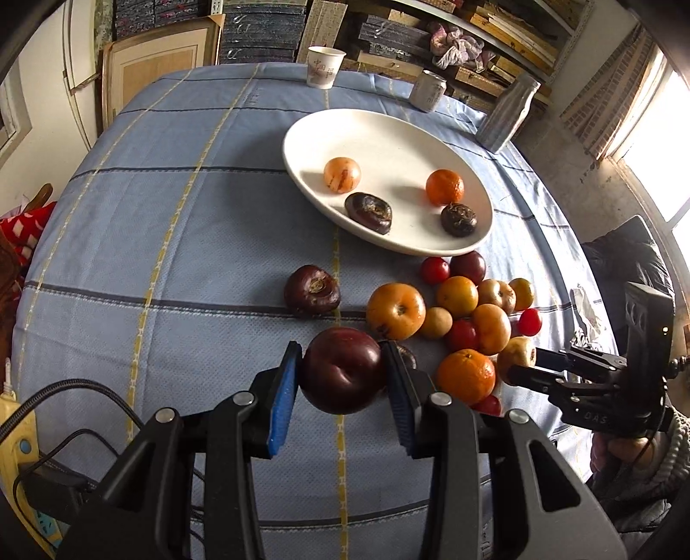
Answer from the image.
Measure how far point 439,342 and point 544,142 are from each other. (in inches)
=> roughly 72.3in
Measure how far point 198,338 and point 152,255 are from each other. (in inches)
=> roughly 3.6in
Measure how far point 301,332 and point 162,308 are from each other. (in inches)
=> roughly 4.5in
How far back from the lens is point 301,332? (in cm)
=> About 19.6cm from the camera.
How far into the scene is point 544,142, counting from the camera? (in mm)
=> Approximately 1162mm.
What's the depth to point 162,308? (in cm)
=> Depth: 17.6cm.
